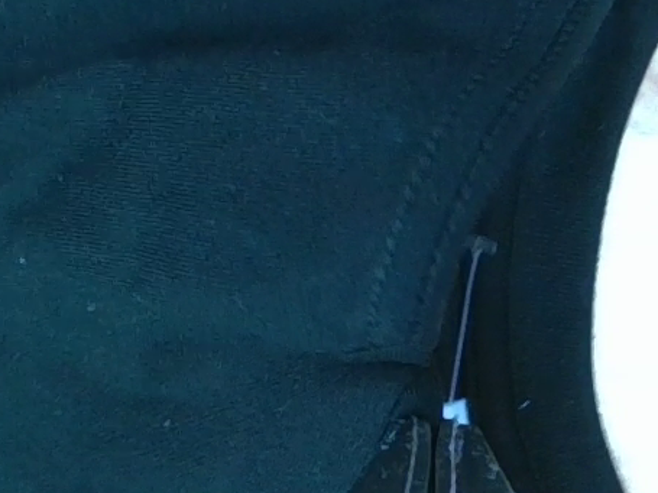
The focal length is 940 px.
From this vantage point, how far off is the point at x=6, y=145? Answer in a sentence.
The camera sees the point at x=6, y=145 at a depth of 0.184 metres.
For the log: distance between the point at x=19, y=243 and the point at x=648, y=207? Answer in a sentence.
A string stretched from the point at x=19, y=243 to the point at x=648, y=207 would measure 0.122 metres.
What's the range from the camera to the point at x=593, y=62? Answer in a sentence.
The point at x=593, y=62 is at a depth of 0.167 metres.
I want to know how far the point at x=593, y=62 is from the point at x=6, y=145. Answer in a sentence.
A string stretched from the point at x=593, y=62 to the point at x=6, y=145 would measure 0.110 metres.
